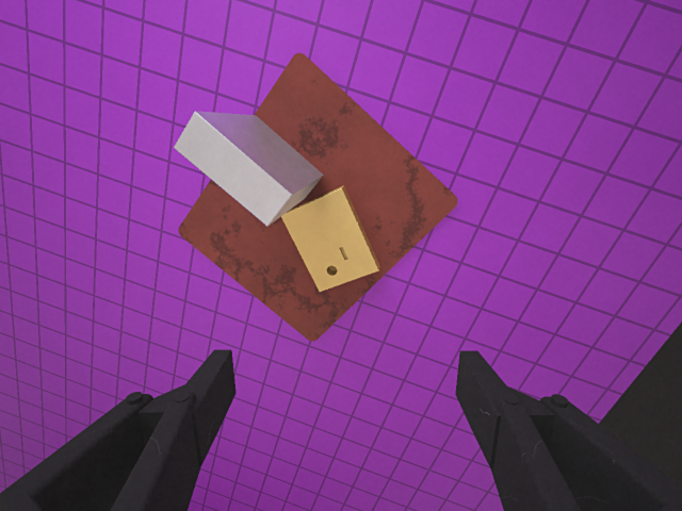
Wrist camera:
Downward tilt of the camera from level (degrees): 68
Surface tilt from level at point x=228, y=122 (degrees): 90
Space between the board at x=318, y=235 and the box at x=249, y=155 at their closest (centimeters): 0.5
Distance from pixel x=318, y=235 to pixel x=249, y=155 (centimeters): 13.7
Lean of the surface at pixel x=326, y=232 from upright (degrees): 90
